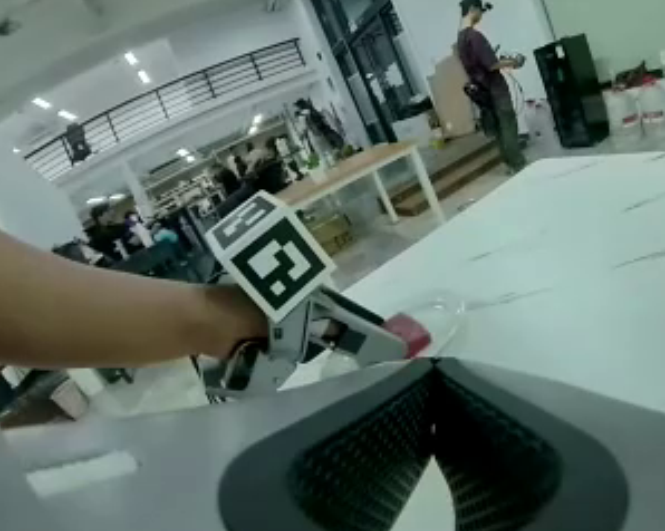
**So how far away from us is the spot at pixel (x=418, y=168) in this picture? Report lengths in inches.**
86.1 in

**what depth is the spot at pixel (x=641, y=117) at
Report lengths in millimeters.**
1785 mm

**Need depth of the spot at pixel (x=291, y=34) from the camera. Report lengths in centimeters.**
486.4 cm

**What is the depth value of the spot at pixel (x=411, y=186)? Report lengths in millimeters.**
3440 mm

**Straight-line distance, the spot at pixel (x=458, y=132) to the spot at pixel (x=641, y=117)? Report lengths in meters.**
2.817 m

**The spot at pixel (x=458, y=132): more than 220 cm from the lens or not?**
yes

